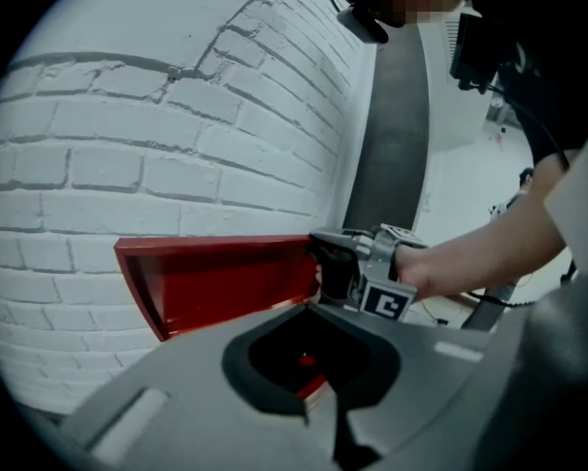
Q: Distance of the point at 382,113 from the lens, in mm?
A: about 345 millimeters
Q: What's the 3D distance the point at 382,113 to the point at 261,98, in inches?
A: about 15.9 inches
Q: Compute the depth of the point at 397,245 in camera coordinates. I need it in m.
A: about 0.169 meters
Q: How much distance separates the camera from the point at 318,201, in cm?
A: about 39.4 centimeters
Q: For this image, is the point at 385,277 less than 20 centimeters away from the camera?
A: yes
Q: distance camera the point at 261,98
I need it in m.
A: about 0.204 meters
